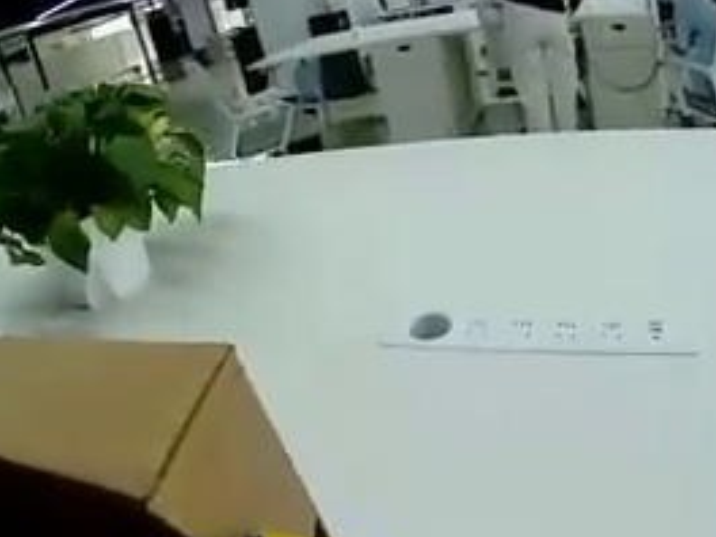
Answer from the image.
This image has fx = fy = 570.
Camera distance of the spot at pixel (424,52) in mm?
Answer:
2958
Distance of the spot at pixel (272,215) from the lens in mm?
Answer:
865
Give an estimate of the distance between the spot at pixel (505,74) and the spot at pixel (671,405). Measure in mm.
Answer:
2551
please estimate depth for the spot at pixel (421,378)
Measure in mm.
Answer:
465
